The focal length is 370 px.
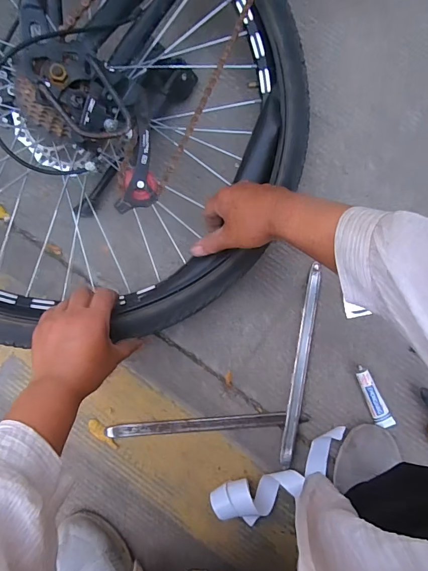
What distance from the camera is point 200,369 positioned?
54.1 centimetres

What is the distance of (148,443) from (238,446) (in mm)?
132

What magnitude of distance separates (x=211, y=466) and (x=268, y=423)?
0.341ft

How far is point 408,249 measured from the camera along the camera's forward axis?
0.810 feet

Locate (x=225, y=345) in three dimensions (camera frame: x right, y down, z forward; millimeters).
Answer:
(17, 88, 544)

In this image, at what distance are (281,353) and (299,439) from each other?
0.415ft

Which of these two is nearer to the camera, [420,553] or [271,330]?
[420,553]

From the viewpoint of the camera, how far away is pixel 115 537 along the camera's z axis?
20.76 inches

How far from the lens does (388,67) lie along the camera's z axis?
0.546 m

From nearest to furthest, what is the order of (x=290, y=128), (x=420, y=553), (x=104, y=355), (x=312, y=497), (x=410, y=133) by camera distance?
(x=420, y=553)
(x=312, y=497)
(x=104, y=355)
(x=290, y=128)
(x=410, y=133)

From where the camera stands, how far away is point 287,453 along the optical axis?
1.695 feet

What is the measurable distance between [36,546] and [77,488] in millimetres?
308

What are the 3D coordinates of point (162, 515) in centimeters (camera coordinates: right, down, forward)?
(-7.7, 33.9, 54.4)

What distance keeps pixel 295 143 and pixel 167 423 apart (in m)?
0.421

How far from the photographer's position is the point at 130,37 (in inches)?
19.55

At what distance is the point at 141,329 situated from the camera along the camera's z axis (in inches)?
17.52

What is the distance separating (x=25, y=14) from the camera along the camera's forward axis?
356 millimetres

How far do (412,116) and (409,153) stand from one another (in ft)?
0.175

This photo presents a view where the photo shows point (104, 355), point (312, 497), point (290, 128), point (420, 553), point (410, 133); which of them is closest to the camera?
point (420, 553)

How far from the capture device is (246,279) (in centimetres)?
55.1

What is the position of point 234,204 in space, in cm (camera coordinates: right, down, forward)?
(2.2, -8.5, 38.8)

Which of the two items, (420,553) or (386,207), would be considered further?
(386,207)
